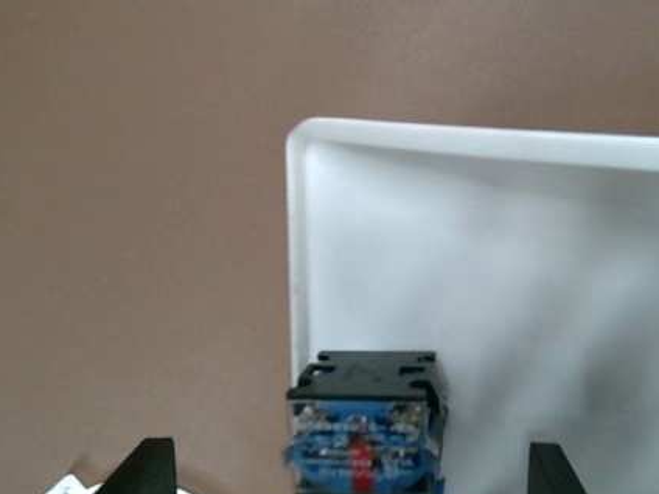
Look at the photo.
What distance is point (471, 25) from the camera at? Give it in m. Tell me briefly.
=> Close to 0.327 meters.
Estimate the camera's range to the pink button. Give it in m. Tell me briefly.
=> I don't see a pink button.
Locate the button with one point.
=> (366, 463)
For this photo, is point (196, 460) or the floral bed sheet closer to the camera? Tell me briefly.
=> This photo doesn't show any floral bed sheet.
